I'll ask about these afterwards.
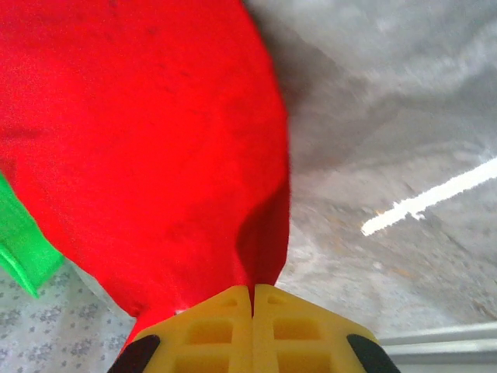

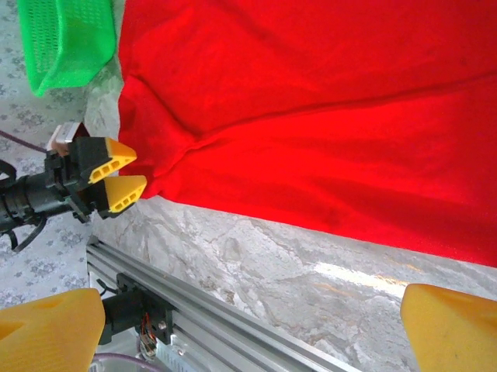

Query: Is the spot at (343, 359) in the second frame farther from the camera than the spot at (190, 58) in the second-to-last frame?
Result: yes
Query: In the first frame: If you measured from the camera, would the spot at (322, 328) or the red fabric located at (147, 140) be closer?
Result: the spot at (322, 328)
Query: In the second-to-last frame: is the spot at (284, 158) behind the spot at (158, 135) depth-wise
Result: no
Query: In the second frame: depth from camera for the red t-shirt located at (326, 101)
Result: about 25.2 centimeters
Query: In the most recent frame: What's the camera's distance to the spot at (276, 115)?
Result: about 29.0 centimeters
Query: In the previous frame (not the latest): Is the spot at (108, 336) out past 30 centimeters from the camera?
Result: yes
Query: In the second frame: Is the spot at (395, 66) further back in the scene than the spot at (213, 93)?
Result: no
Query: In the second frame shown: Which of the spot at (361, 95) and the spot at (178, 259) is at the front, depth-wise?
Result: the spot at (361, 95)
